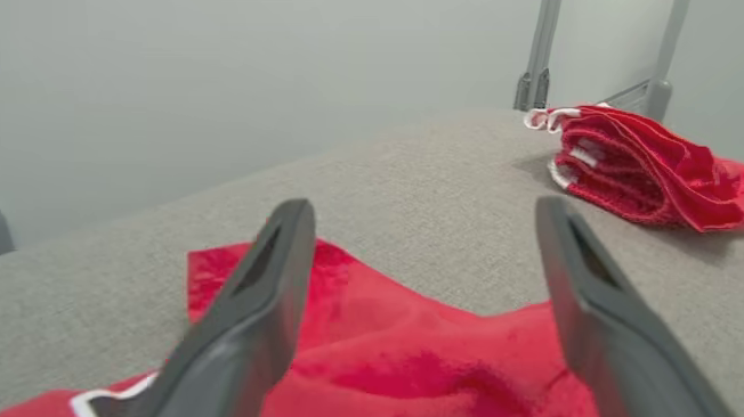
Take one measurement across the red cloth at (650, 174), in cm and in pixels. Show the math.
Real span ~ 6.6 cm
Edge pixels: (630, 220), (669, 132)
Span in pixels = sqrt((669 - 630)**2 + (220 - 132)**2) = 96 px
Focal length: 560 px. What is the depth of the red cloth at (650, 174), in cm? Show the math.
Depth = focal length * real span / span in pixels = 560 * 6.6 / 96 = 38.5 cm
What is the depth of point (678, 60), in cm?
116.6
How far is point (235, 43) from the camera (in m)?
0.68
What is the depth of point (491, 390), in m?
0.15
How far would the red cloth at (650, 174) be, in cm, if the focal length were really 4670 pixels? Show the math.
Depth = focal length * real span / span in pixels = 4670 * 6.6 / 96 = 321.1 cm
